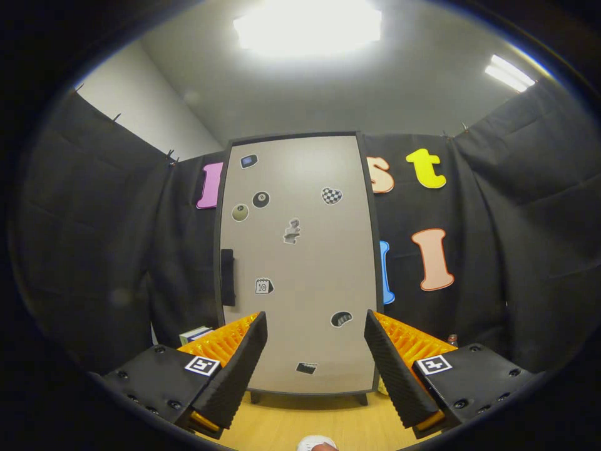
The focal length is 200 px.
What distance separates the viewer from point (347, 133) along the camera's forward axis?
0.511m

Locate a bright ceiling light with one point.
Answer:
[307, 28]

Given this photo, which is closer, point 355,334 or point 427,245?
point 355,334

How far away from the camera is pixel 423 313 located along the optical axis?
2.391 feet

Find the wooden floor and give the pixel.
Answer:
(283,426)

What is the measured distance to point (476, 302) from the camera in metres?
0.589

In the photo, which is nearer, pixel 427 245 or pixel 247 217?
pixel 247 217

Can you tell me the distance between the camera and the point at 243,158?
20.76 inches

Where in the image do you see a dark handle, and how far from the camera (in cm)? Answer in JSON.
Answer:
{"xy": [228, 277], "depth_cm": 41.0}

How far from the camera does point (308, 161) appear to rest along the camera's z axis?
49.5 centimetres

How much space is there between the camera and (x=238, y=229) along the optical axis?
1.544ft

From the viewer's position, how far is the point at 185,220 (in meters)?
1.045

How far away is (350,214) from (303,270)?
6.85 inches

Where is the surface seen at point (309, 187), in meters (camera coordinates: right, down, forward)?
(0.020, -0.102, 0.475)

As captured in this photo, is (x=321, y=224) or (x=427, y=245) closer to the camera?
(x=321, y=224)

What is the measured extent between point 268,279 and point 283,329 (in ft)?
0.449

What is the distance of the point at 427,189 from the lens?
862 millimetres

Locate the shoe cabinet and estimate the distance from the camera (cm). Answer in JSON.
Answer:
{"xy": [299, 263], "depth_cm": 43.5}

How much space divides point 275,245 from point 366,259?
0.660 feet

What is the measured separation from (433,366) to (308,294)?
38.0 cm

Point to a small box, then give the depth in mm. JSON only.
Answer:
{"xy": [196, 332], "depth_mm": 551}

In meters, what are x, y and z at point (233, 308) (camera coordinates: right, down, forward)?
(-0.160, 0.215, 0.420)
